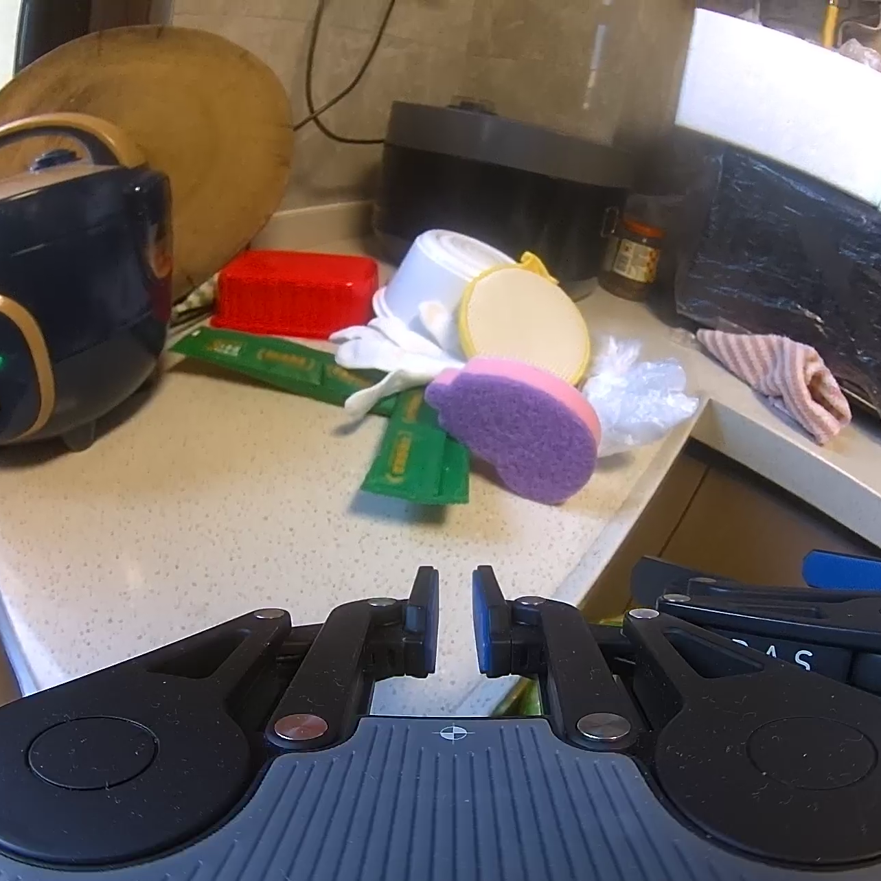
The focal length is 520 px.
- nearest to cam (the purple-and-pink sponge|the speckled counter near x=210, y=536): The speckled counter
- the purple-and-pink sponge end-to-end length: 4.0 inches
- object width the purple-and-pink sponge: 2.7 inches
- spatial distance the speckled counter to the purple-and-pink sponge near x=519, y=440: 7.3 inches
- lens-to-small dark rice cooker distance: 8.0 inches
